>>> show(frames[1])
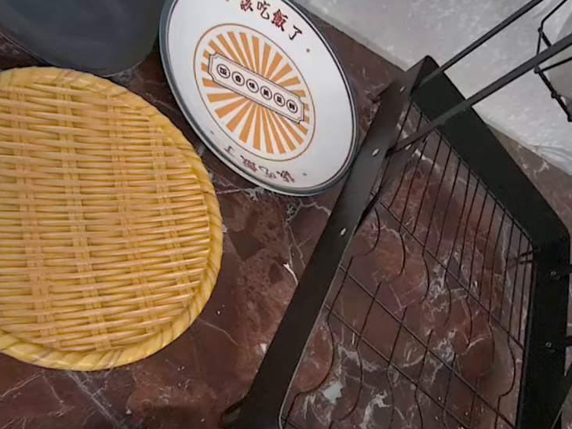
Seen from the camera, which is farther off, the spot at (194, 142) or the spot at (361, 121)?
Farther: the spot at (361, 121)
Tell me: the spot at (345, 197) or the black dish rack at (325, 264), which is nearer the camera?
That would be the black dish rack at (325, 264).
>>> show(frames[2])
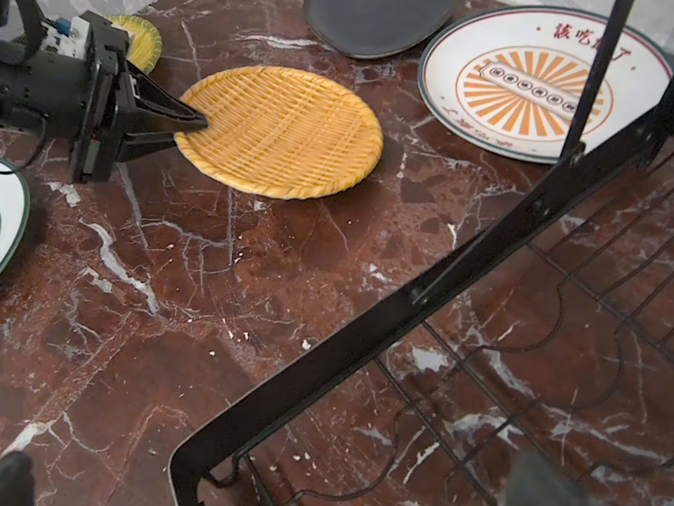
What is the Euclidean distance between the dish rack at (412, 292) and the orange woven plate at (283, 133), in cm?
~21.4 centimeters
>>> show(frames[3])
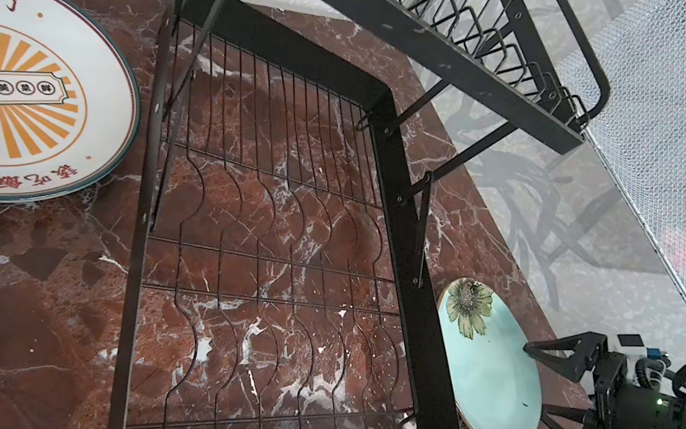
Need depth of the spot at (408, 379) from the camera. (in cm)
45.0 centimeters, roughly.
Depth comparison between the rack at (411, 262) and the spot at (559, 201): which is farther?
The more distant is the spot at (559, 201).
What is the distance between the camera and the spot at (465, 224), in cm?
The spot at (465, 224) sits about 66.5 centimeters away.
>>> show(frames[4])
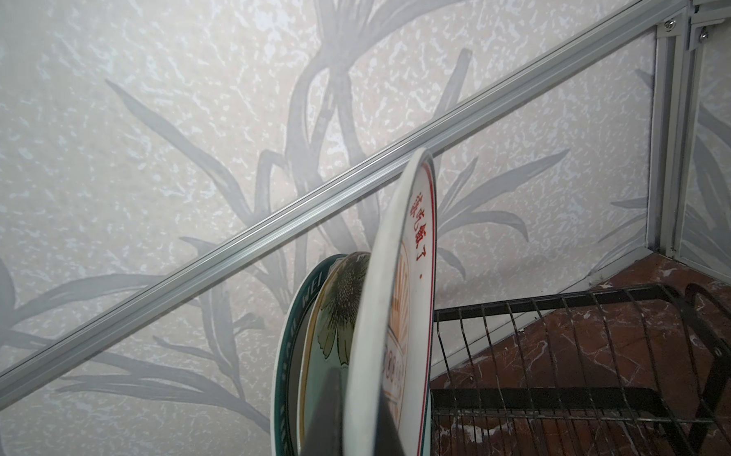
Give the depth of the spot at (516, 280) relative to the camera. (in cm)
Maybe 52.1 centimeters.
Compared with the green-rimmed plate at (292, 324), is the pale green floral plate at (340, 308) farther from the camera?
yes
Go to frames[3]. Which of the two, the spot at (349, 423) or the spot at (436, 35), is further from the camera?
The spot at (349, 423).
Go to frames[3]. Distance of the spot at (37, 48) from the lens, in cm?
Around 34.2 centimeters.
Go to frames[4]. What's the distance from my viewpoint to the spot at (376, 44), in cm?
I'd estimate 32.2 centimeters.
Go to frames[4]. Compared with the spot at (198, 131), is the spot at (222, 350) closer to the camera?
no
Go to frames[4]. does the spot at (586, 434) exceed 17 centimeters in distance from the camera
yes
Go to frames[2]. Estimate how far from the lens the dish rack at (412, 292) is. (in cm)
Somewhere near 27.3 centimeters.
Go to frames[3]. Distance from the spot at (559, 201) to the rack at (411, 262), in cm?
Straight line: 38.8 centimeters.
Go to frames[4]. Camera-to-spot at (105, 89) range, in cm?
The spot at (105, 89) sits about 27.8 centimeters away.
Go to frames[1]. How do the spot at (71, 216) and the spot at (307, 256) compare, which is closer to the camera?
The spot at (71, 216), by the look of it.
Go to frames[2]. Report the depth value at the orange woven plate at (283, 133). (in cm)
It's 42.5 centimeters away.
